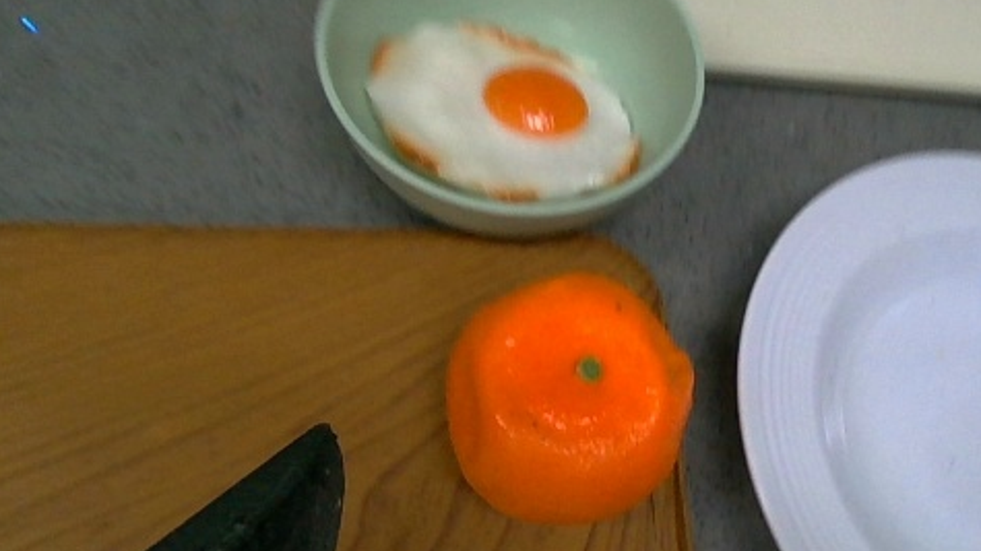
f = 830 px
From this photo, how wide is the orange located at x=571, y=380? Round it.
I'd say 7 cm.

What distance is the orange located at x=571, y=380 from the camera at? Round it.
22 cm, roughly.

